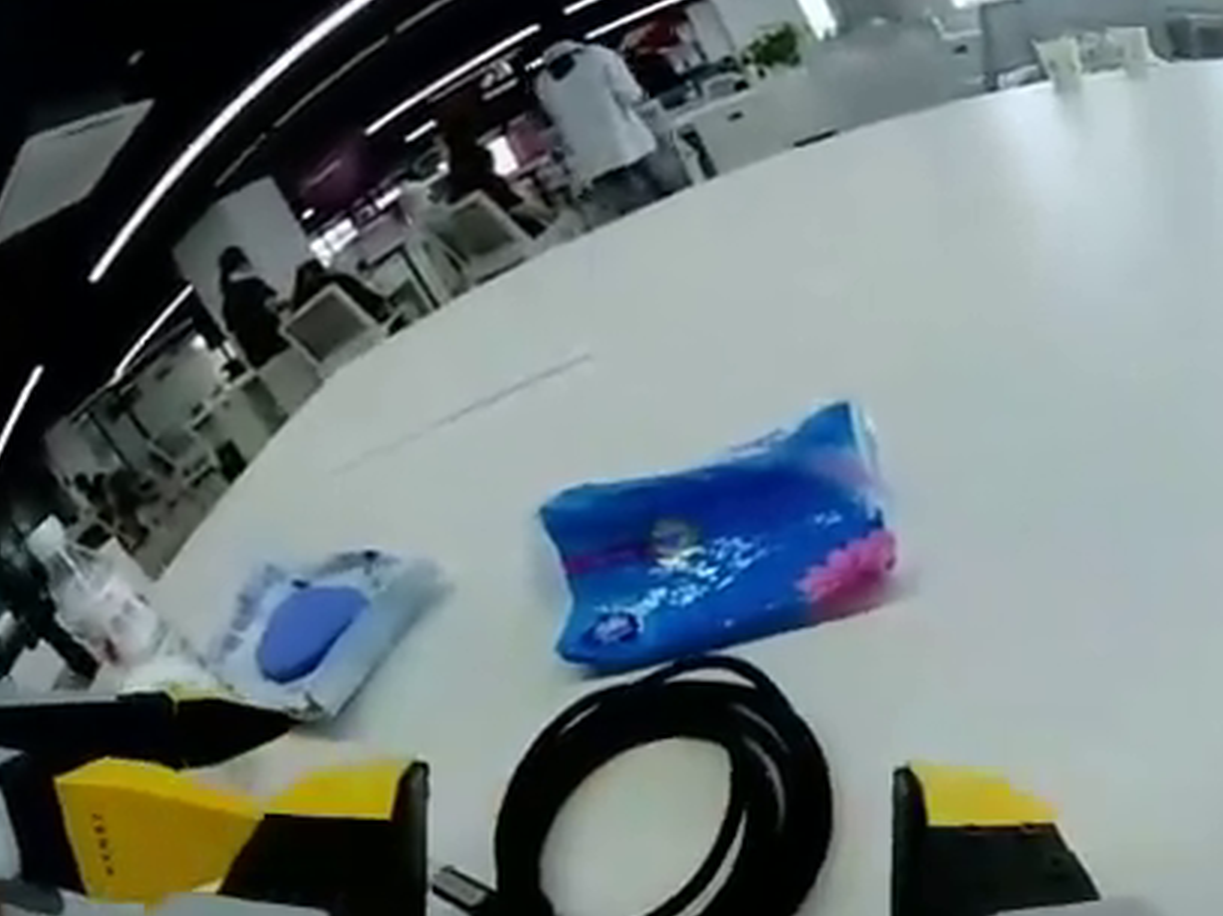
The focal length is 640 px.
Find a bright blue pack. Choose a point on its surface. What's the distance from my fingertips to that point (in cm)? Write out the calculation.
Where the fingertips would meet: at (705, 751), depth ≈ 12.8 cm
Bright blue pack: at (725, 536), depth ≈ 24.3 cm
Forward = object depth - fingertip depth = 24.3 - 12.8 = 11.5 cm
Right of the fingertips ≈ 1.7 cm
Down from the fingertips ≈ -3.9 cm
Distance = √(forward² + right² + down²) = √(11.5² + 1.7² + (-3.9)²) = 12.3 cm
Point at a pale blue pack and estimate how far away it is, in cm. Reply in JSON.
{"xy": [317, 623], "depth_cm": 34.2}
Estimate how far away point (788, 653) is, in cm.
20.0
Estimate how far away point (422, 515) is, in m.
0.417
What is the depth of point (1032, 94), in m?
0.688
